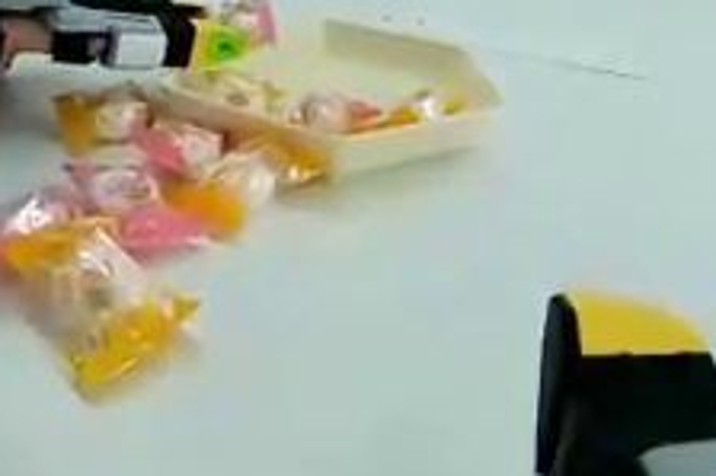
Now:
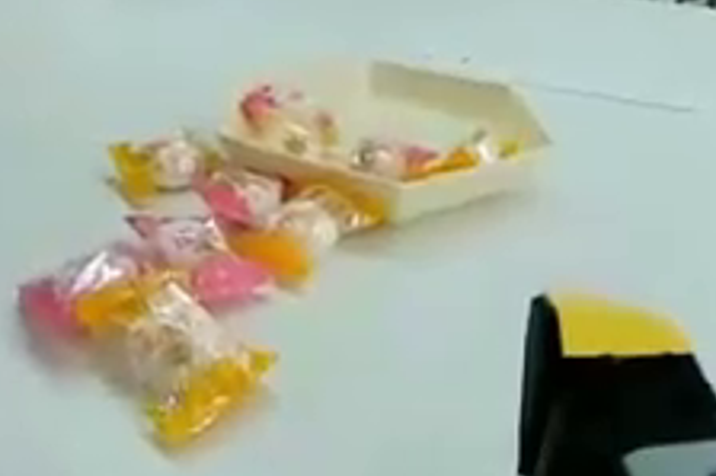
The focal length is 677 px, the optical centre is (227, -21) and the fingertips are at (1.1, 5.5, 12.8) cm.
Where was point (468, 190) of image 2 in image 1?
[411, 147]
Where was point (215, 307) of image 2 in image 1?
[142, 254]
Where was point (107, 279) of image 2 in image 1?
[37, 224]
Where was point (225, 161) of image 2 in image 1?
[166, 112]
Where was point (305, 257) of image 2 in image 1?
[240, 208]
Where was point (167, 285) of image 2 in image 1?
[94, 230]
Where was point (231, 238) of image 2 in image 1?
[165, 187]
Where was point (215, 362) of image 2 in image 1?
[137, 307]
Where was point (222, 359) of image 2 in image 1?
[144, 304]
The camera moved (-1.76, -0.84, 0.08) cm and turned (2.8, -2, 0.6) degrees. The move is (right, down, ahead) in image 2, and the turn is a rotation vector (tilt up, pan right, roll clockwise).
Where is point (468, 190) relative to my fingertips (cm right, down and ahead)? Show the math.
Match in image 1: (411, 147)
Lens distortion: too large to triangulate
Depth by eye ≈ 32.5 cm
Right of the camera ≈ 12.6 cm
Down from the camera ≈ 11.0 cm
Offset = (right, down, depth) − fingertips = (12.6, 11.0, 32.5) − (1.1, 5.5, 12.8) = (11.5, 5.5, 19.7) cm
Between the fingers? no
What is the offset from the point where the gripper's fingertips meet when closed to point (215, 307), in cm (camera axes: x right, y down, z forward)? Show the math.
Match in image 1: (142, 254)
Lens distortion: too large to triangulate
Depth by eye ≈ 25.9 cm
Right of the camera ≈ -0.5 cm
Down from the camera ≈ 13.7 cm
Offset = (right, down, depth) − fingertips = (-0.5, 13.7, 25.9) − (1.1, 5.5, 12.8) = (-1.6, 8.2, 13.1) cm
Between the fingers? no
